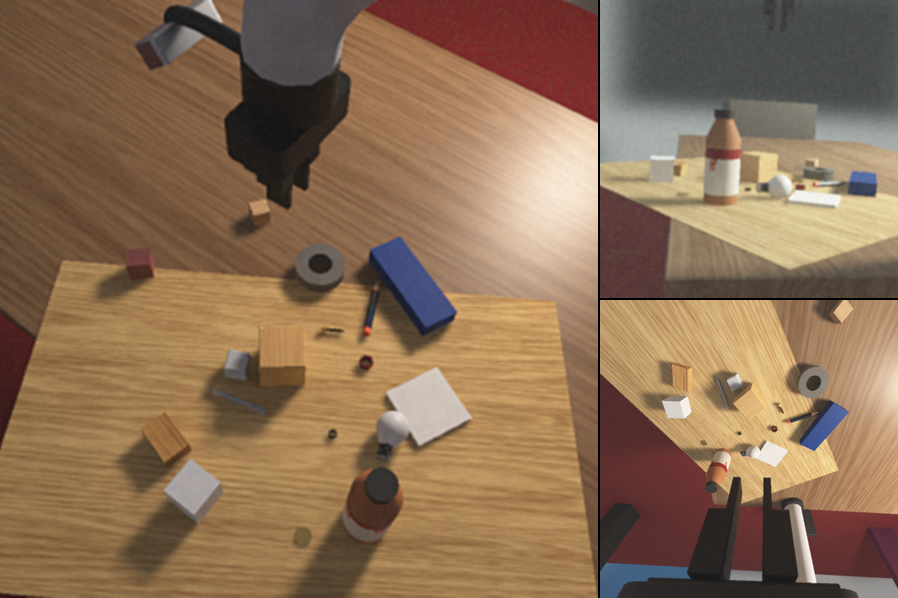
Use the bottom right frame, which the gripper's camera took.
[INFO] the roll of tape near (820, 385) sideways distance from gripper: 13.2 centimeters right
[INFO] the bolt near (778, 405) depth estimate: 37.3 centimeters
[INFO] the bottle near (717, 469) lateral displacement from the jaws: 10.8 centimeters left
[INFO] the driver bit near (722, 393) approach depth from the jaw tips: 27.9 centimeters
